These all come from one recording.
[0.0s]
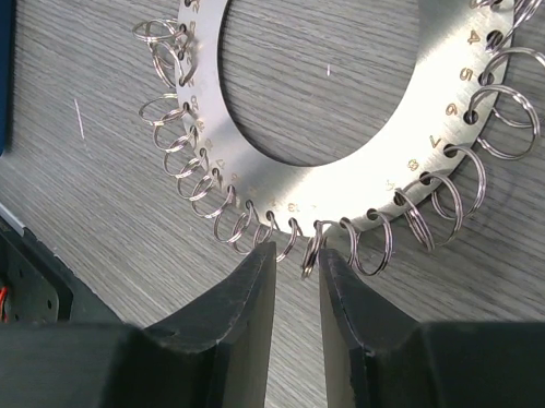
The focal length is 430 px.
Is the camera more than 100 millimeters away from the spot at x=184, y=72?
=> Yes.
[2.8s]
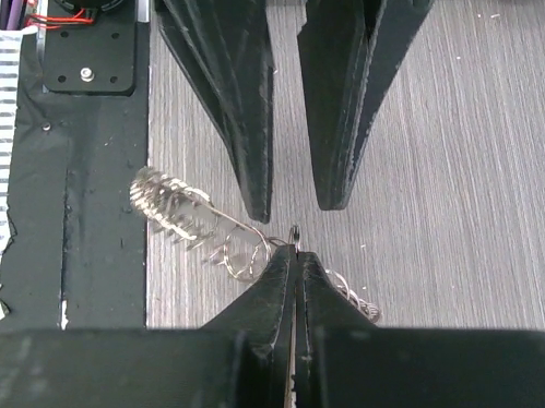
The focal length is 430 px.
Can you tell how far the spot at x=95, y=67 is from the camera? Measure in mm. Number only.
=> 361
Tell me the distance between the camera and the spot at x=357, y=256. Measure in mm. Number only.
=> 350
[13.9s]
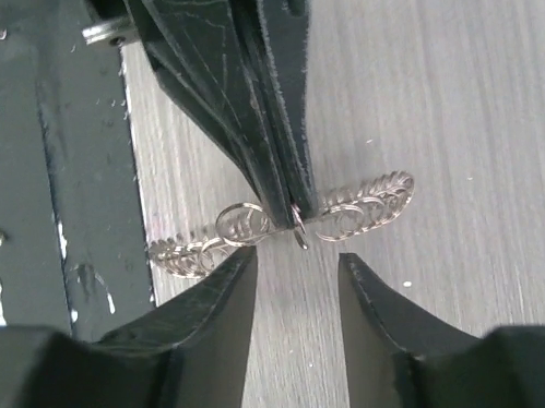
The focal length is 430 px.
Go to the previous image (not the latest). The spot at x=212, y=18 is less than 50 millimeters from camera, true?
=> No.
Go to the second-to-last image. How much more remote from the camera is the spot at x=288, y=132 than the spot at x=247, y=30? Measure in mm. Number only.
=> 268
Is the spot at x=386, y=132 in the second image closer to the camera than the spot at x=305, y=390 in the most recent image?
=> No.
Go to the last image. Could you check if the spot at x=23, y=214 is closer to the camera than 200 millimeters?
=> No.
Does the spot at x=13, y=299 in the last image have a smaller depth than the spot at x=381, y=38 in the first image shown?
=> No.
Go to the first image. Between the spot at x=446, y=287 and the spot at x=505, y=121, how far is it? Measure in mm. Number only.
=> 56
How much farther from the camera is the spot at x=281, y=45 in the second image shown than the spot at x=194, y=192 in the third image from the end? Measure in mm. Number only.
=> 179
